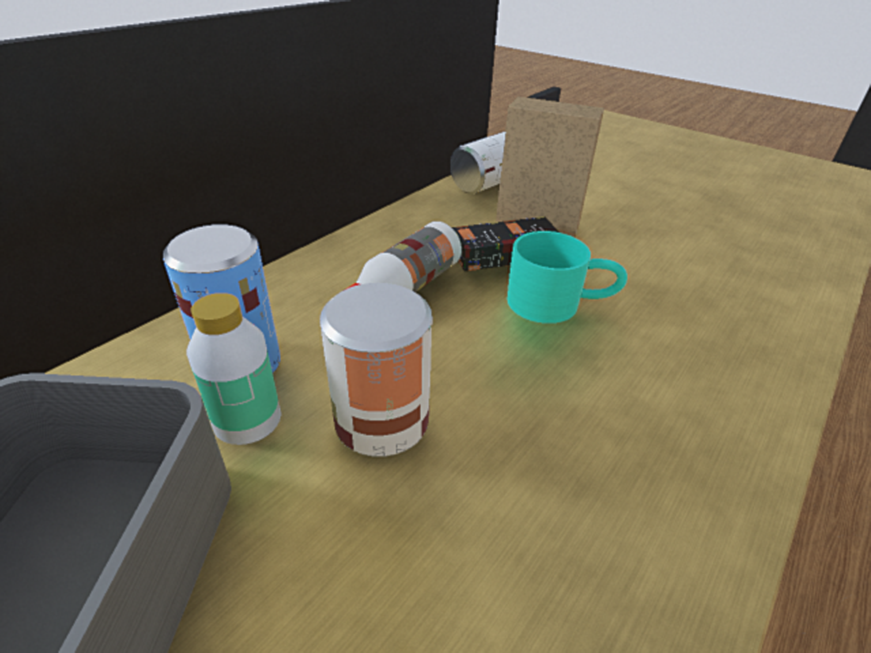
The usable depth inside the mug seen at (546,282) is 6cm.
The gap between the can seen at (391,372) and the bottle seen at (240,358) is 4cm.
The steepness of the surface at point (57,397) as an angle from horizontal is 90 degrees.
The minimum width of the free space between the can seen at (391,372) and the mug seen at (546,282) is 15cm.
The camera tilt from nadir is 52 degrees.
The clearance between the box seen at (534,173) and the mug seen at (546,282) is 11cm.
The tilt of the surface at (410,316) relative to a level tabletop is 0 degrees.
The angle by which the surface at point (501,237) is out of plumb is 88 degrees.
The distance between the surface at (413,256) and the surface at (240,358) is 22cm.
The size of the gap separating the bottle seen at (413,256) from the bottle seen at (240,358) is 11cm.
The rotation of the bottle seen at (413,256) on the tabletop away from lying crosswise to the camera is 54 degrees.
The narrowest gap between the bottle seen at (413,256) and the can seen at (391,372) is 8cm.
